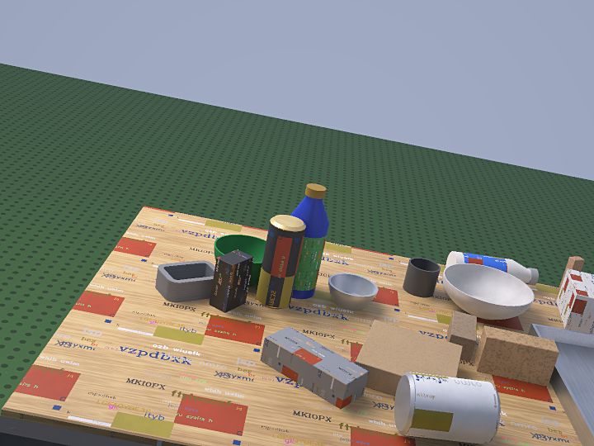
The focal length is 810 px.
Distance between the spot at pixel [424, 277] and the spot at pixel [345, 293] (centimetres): 17
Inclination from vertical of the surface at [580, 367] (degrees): 90
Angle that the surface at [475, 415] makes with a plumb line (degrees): 26
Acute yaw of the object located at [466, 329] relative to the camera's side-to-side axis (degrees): 78
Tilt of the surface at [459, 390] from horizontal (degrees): 19
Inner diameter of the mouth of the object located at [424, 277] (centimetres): 5
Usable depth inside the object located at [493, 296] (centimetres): 4
